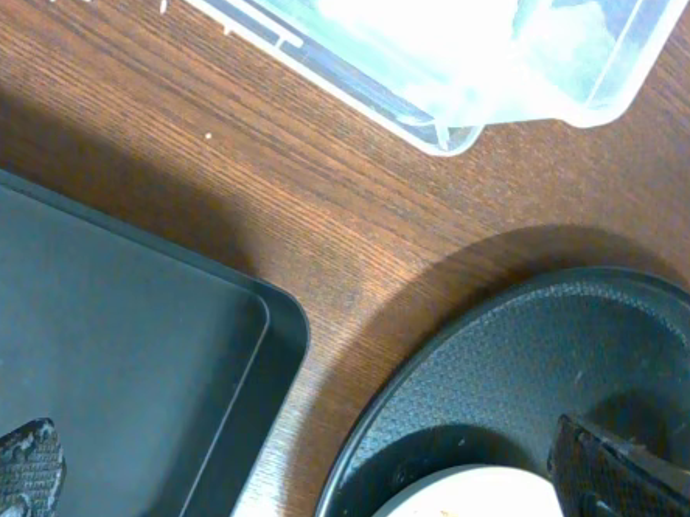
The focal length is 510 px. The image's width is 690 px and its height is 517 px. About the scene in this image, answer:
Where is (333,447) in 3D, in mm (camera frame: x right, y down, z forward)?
(-7, 109, 289)

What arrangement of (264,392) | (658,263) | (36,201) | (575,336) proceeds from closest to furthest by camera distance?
(36,201) → (264,392) → (575,336) → (658,263)

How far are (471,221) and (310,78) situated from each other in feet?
0.413

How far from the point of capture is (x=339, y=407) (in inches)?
11.33

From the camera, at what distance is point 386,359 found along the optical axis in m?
0.296

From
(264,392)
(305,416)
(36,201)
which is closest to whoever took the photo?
(36,201)

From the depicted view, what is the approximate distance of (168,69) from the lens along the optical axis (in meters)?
0.237

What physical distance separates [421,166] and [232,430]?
17.8cm

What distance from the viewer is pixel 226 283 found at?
0.254 m

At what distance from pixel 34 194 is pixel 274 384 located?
0.463 ft

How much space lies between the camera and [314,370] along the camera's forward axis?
0.280 metres

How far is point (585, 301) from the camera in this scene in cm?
33.9

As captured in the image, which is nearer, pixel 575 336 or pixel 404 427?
pixel 404 427

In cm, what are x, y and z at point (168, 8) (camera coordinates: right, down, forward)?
(-8.4, -11.9, 23.5)

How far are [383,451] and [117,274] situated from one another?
17.9 cm

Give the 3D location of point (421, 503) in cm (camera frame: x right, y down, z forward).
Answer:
(4.5, 14.4, 29.5)

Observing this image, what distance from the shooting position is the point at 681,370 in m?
0.379

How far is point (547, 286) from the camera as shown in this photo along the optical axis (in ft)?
1.044

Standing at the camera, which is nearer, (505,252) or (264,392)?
(264,392)

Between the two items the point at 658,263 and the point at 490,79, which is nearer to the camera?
the point at 490,79

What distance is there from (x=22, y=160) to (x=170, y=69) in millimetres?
80

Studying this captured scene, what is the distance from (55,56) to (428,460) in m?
0.295

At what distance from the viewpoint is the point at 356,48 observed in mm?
263
